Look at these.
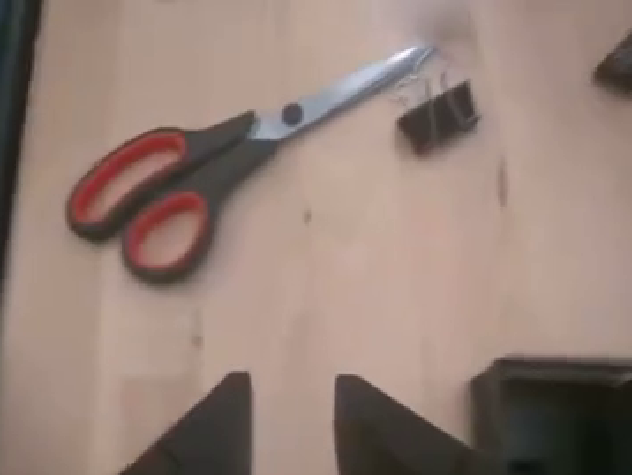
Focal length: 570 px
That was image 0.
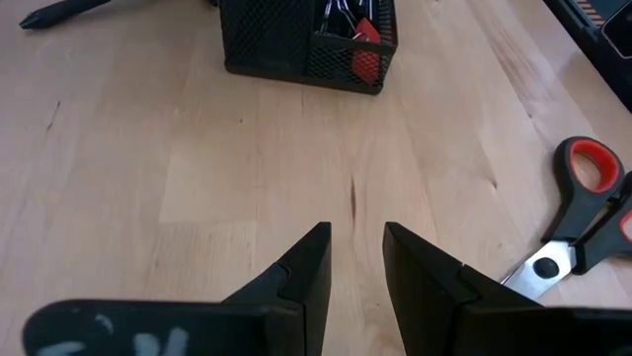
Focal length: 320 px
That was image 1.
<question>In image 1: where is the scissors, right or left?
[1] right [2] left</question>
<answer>1</answer>
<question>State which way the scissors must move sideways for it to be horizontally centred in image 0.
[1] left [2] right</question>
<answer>2</answer>
